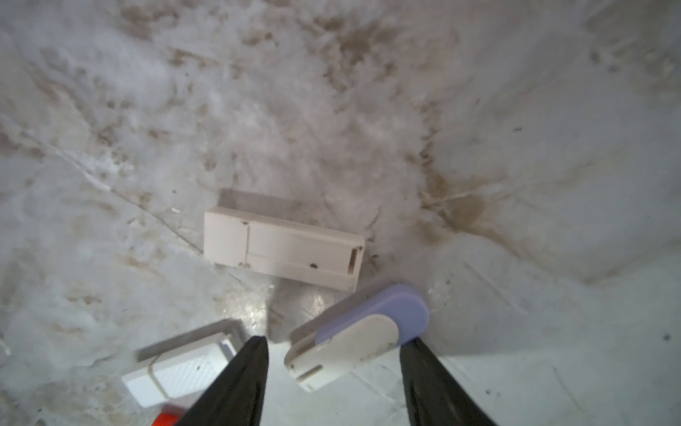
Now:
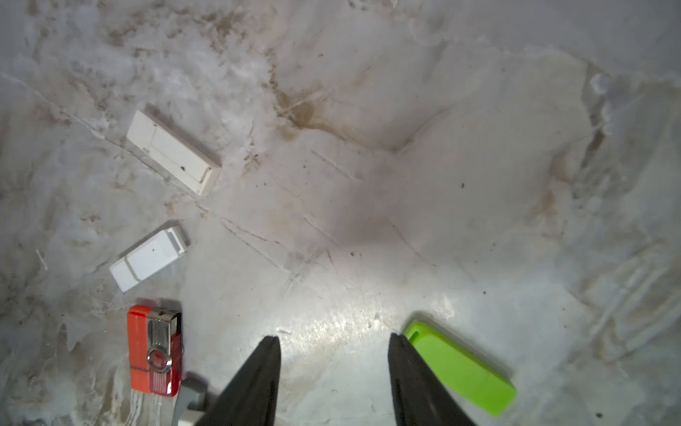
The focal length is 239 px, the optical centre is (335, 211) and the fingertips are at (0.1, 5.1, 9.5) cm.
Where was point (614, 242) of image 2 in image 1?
out of view
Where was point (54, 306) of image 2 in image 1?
[25, 399]
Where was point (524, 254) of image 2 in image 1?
out of view
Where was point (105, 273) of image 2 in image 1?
[110, 371]
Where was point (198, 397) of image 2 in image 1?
out of view
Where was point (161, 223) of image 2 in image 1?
[205, 323]
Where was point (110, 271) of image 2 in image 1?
[122, 381]
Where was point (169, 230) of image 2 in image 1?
[223, 342]
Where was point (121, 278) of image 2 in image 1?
[141, 392]
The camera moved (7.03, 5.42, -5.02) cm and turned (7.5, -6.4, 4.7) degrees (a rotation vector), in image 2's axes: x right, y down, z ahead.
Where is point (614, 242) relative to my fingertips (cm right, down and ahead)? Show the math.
Same point in image 1: out of view, so can't triangulate
Estimated depth ≈ 10.9 cm
Right of the camera = (x - centre x) × depth / focal length = (614 - 335) × 10.9 / 239 = 12.7 cm
Down from the camera = (y - centre y) × depth / focal length = (242 - 211) × 10.9 / 239 = 1.4 cm
Offset = (right, down, depth) - fingertips = (12.7, 1.4, 10.9) - (0.1, 5.1, 9.5) = (12.6, -3.7, 1.4) cm
Would the fingertips close on that exact spot? no
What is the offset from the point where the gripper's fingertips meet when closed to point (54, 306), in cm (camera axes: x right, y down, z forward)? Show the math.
Same point in image 1: (25, 399)
Lens distortion: small
Corrected for the turn = (25, 399) rotated by (-7.5, 6.4, -4.7) degrees = (74, 450)
Parallax in y = 450 - 306 = 144 px
Pixels from centre = 450 - 211 = 239 px
Depth = (focal length × move down - pixels from centre × move ahead) / parallax = (239 × 5.42 - 239 × (-5.02)) / 144 = (1295.38 - (-1199.78)) / 144 = 2495.16 / 144 = 17.3 cm
Right of the camera ≈ -20.4 cm
Down from the camera ≈ 6.5 cm
Offset = (right, down, depth) - fingertips = (-20.4, 6.5, 17.3) - (0.1, 5.1, 9.5) = (-20.5, 1.4, 7.8) cm
Would the fingertips close on that exact spot? no
